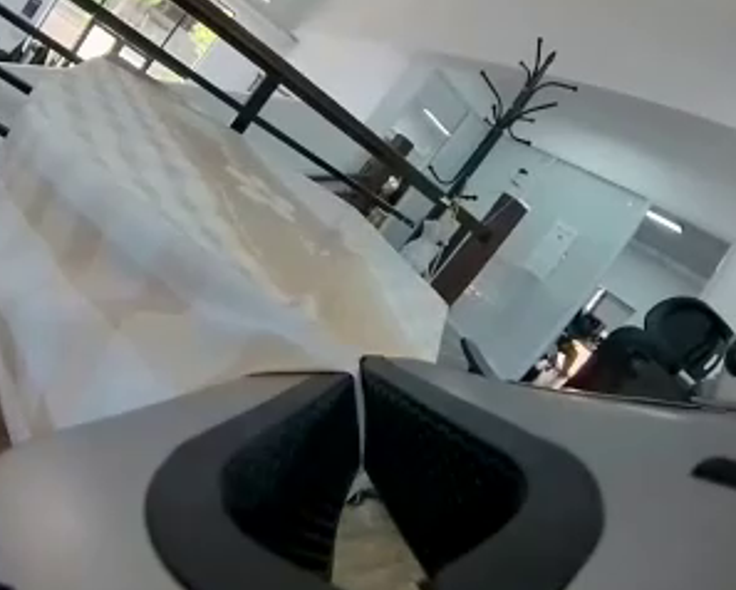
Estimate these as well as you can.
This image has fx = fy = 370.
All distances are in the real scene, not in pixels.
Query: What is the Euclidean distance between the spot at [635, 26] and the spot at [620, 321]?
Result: around 5.40 meters
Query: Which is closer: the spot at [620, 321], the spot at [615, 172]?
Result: the spot at [615, 172]
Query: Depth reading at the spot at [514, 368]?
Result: around 3.96 meters
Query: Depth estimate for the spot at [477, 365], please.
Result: around 1.20 meters
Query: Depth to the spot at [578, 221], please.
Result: around 3.67 meters
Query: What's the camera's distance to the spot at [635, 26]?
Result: around 1.69 meters
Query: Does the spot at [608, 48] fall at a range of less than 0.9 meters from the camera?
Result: no
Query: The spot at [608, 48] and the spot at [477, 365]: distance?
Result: around 2.23 meters
